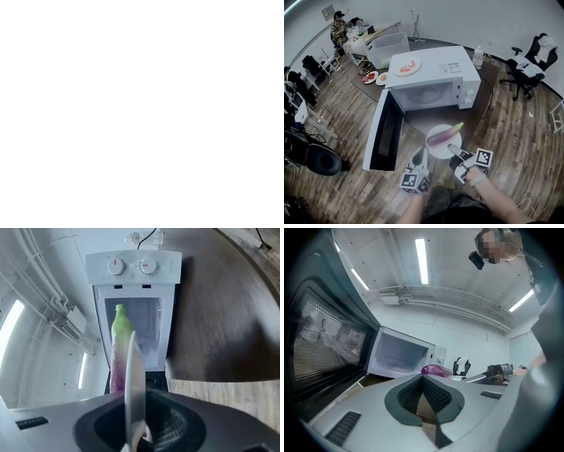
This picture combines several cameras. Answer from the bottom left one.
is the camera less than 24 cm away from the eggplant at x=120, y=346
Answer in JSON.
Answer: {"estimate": true}
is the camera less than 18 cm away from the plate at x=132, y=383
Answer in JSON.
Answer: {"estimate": true}
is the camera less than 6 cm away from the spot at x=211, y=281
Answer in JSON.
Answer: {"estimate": false}
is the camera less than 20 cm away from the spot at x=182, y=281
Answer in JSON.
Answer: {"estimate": false}
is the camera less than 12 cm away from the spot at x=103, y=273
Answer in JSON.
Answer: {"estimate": false}
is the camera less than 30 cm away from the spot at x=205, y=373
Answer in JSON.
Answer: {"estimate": true}
